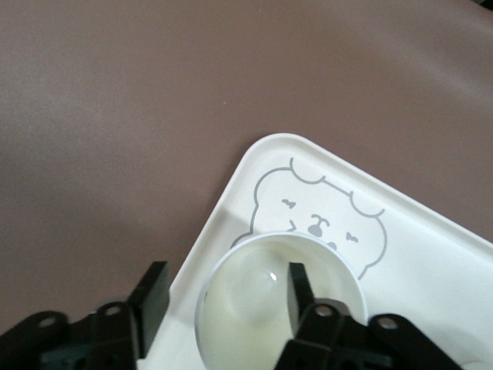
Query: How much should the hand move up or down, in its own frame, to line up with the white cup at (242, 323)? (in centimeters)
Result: 4.5 down
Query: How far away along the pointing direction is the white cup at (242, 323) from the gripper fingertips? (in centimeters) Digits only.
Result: 4.9
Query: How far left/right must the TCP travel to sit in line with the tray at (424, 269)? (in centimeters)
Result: 13.6 to the right
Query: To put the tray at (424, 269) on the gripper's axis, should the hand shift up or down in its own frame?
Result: down
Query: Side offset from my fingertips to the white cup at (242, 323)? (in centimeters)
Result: 0.6 to the right
